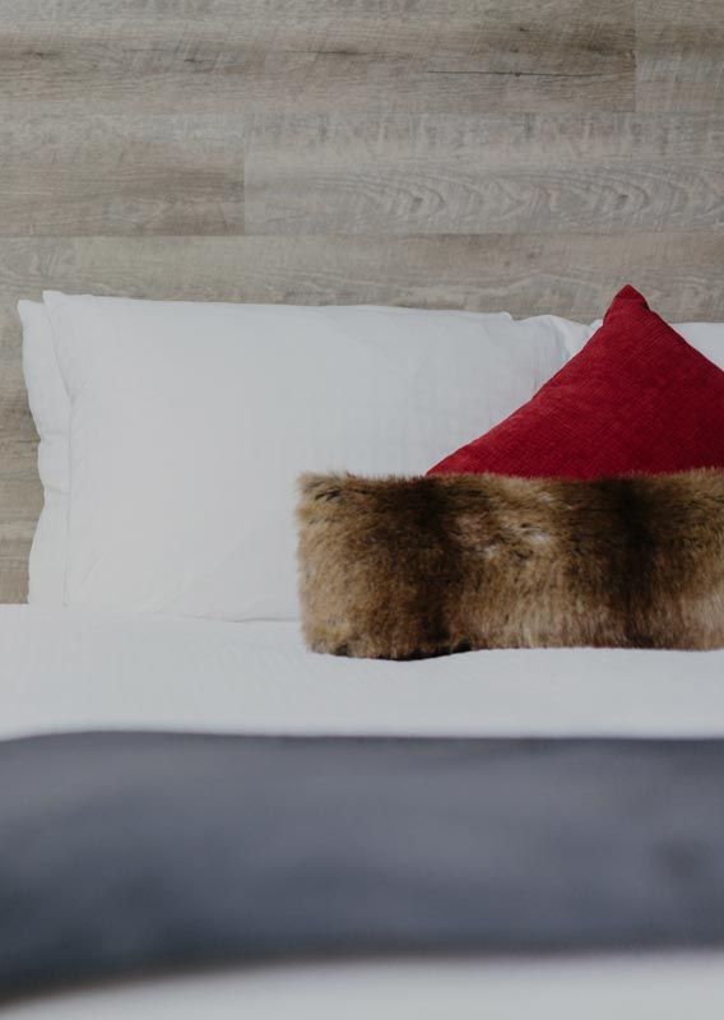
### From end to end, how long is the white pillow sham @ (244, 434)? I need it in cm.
74

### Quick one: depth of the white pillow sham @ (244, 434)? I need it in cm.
201

